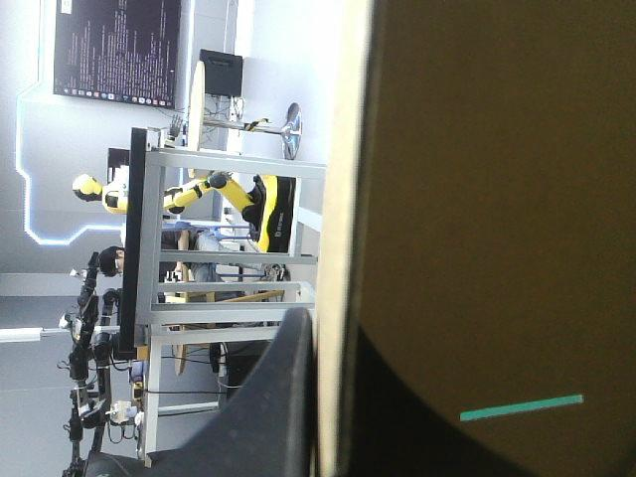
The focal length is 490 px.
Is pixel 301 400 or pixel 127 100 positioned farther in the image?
pixel 127 100

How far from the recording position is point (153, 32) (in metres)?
4.752

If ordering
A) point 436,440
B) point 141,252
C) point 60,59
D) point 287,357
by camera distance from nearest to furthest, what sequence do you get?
1. point 436,440
2. point 287,357
3. point 141,252
4. point 60,59

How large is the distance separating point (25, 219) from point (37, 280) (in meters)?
0.604

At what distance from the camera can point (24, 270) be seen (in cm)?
470.7

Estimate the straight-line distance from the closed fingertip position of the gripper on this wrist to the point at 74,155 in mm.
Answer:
5129

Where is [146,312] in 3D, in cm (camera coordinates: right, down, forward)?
(-54.5, 32.1, 160.8)

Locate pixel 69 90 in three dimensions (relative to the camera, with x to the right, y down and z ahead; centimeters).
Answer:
(-226.2, -114.0, 458.4)

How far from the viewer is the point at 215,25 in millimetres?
4959

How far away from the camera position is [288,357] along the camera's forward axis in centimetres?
9.1

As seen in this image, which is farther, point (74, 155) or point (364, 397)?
point (74, 155)

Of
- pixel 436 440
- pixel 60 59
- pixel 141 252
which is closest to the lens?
pixel 436 440

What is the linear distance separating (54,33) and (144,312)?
12.748ft

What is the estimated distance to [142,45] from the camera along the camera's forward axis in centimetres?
474.2

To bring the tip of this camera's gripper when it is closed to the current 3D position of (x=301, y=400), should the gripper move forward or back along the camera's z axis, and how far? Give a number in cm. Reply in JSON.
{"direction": "back", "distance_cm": 4.1}

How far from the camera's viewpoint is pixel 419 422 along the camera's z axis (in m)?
0.070

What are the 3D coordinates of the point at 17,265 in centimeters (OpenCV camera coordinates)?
(-279.4, 48.9, 468.1)

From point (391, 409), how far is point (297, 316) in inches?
1.55

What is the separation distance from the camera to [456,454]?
61 mm

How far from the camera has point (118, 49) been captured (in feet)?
15.333

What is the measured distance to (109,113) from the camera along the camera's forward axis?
4.739m

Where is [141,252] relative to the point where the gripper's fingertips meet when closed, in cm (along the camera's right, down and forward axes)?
(-54.4, 9.1, 143.4)

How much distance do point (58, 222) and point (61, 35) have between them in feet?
5.634

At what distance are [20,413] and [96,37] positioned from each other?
3.242 meters

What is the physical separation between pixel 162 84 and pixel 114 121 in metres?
0.581

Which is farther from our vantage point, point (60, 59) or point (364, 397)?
point (60, 59)
